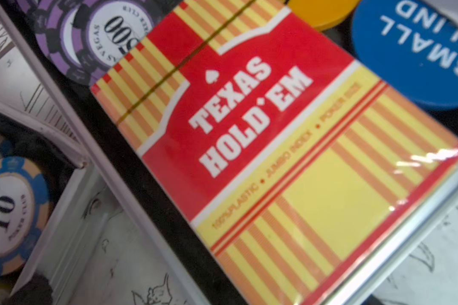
How wide must the gripper open to fit around the red card deck located at (276,155)?
[a] 20 mm
[b] 170 mm
[c] 83 mm
[d] 41 mm
[c]

What's the camera depth reading for the red card deck located at (276,155)?
[a] 74 mm
[b] 139 mm
[a]

